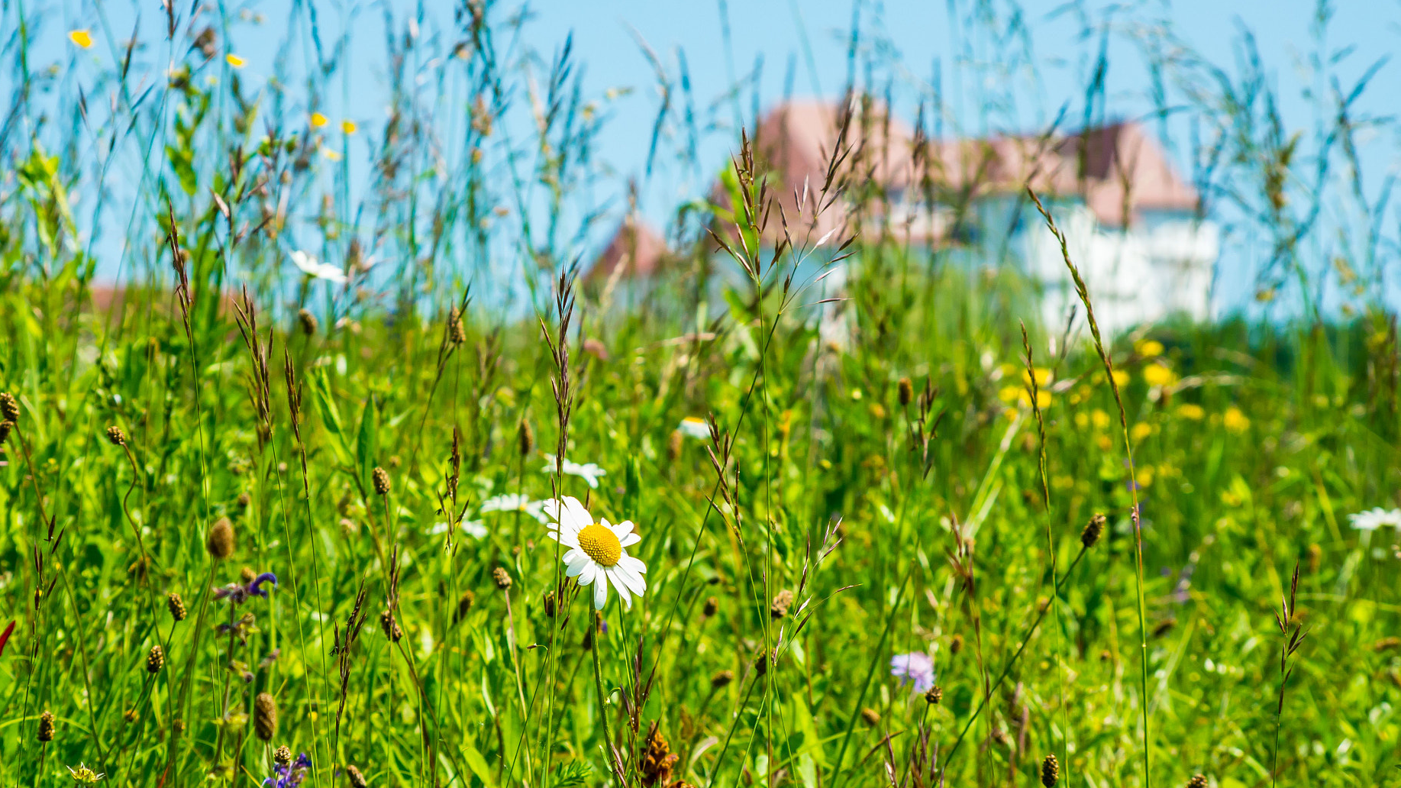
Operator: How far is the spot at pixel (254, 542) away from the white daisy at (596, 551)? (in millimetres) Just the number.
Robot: 212
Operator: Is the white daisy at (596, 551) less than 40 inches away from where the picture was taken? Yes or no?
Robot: yes
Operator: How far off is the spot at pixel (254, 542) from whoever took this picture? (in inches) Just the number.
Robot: 25.1
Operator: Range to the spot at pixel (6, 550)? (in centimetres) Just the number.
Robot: 63.1
